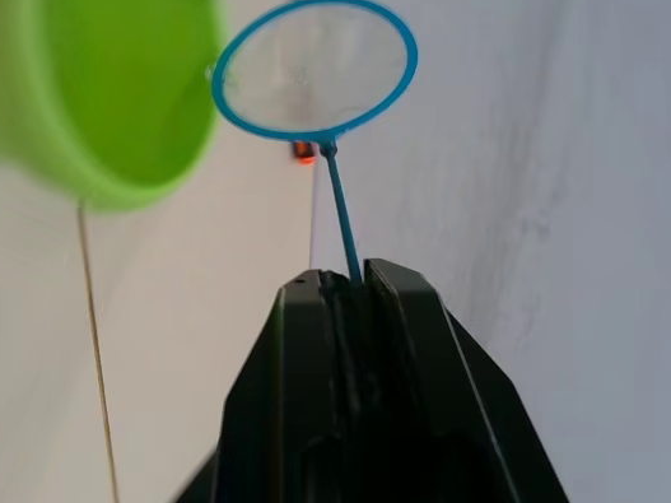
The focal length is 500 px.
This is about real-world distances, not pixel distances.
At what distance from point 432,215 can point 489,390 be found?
1.934 ft

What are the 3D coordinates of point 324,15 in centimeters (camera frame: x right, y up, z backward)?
(-0.5, 9.1, -19.5)

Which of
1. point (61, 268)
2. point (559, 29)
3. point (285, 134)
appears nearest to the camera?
point (285, 134)

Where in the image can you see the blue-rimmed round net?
(316, 64)

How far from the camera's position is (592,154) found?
571 millimetres

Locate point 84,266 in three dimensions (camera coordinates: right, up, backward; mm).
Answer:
(-133, -8, -255)

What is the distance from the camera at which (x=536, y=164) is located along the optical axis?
1.939 ft

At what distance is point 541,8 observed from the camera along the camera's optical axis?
545 mm

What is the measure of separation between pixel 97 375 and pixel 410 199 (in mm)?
453

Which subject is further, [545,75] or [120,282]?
[545,75]

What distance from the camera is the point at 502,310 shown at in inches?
25.68

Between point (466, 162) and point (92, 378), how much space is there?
0.483 meters

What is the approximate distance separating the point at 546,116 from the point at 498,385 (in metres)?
0.578

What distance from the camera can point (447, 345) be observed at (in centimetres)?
6.6

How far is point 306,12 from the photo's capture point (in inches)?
7.76

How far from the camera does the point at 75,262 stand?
249mm

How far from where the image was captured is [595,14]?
53.5 centimetres

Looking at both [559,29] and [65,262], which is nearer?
[65,262]
